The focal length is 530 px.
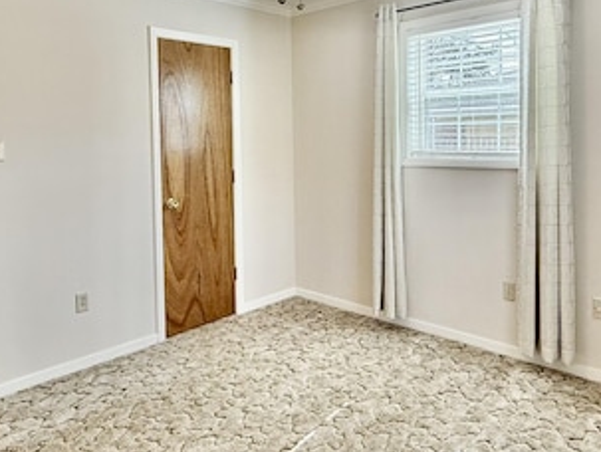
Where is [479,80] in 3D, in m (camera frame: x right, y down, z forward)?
(1.18, -0.97, 3.34)

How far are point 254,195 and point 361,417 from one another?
208 centimetres

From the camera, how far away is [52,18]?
3.04 metres

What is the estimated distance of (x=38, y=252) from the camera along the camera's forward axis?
320cm

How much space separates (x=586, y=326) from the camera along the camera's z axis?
314 centimetres

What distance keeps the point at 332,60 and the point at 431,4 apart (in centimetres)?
97

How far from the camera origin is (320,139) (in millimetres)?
4360

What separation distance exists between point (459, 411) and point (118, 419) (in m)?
1.74

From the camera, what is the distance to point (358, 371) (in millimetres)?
3322

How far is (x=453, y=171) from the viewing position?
356 centimetres

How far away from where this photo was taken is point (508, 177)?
330cm

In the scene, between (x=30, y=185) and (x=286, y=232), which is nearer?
(x=30, y=185)

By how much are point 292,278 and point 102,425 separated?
88.1 inches

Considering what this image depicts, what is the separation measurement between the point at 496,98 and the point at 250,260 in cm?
229

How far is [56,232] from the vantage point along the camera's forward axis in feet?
10.7

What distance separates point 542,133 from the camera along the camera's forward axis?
2970 millimetres

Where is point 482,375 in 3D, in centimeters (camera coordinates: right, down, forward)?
(108, 85, 325)

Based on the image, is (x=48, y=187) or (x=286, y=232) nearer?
(x=48, y=187)

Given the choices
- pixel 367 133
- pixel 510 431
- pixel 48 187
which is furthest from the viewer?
pixel 367 133

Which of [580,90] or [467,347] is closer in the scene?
[580,90]

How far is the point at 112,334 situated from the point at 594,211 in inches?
121

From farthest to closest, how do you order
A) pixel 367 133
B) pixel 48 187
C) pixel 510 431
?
pixel 367 133, pixel 48 187, pixel 510 431

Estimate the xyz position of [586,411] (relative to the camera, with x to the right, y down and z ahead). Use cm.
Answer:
(145, 91, 283)
